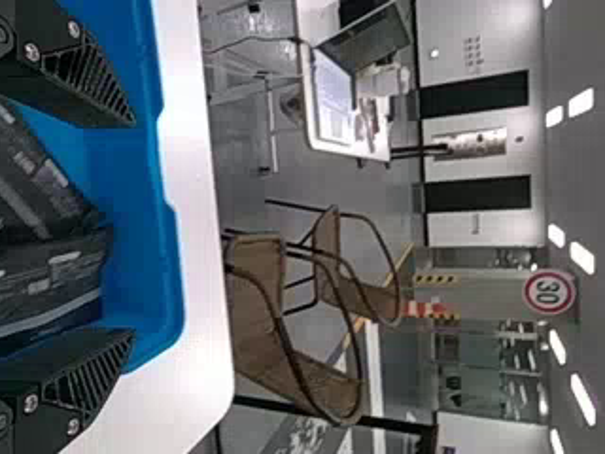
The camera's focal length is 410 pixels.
lens-to-spot at pixel x=479, y=390 distance	7.39 metres
depth of the spot at pixel x=316, y=398	1.03 metres
camera-to-spot at pixel x=492, y=93 distance	7.11 metres
the spot at pixel x=526, y=210 distance from viewpoint	7.21 metres
depth to the spot at pixel x=282, y=379	1.20 metres
